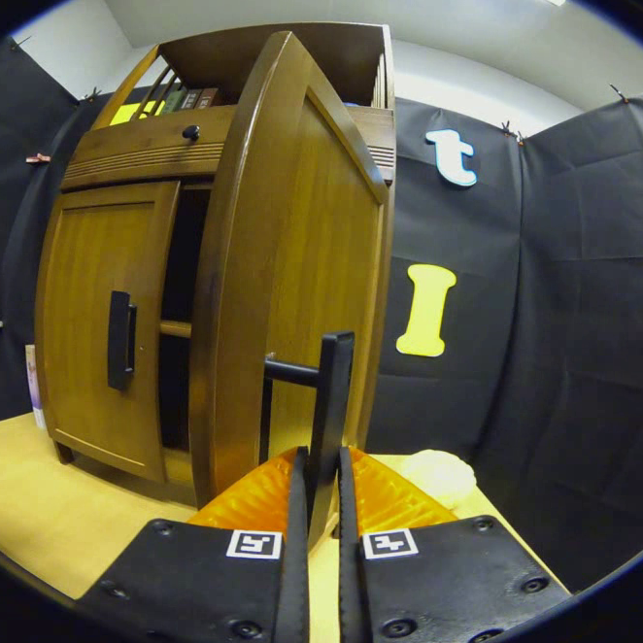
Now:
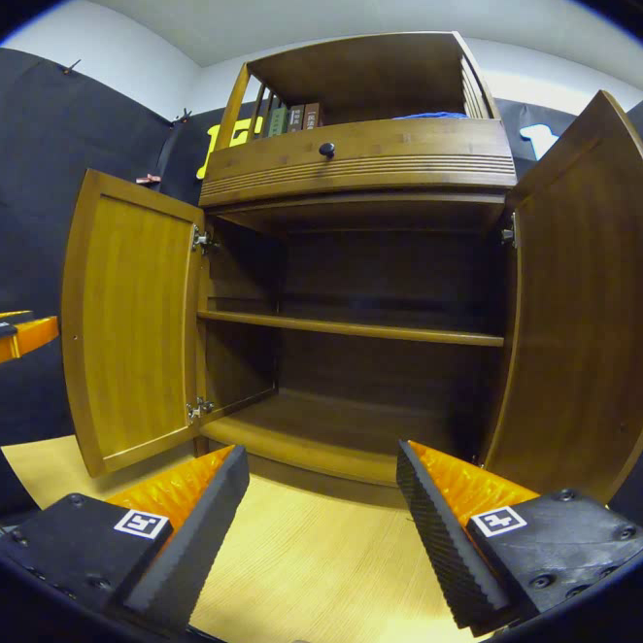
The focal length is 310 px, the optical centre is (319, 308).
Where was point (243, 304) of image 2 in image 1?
hidden
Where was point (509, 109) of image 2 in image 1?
[421, 111]
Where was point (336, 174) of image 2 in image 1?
[194, 159]
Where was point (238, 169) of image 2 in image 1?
[104, 151]
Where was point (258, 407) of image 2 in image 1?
hidden
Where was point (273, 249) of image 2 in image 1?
hidden
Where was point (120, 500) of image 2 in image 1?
on the gripper
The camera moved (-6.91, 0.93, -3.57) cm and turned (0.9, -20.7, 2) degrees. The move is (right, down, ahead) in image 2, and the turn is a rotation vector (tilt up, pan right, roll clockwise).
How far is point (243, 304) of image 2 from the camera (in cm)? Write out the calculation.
In image 1: hidden, so can't triangulate
Estimated depth ≈ 67.0 cm
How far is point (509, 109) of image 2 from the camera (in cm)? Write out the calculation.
In image 1: (421, 111)
Lens distortion: too large to triangulate
Estimated depth ≈ 78.8 cm
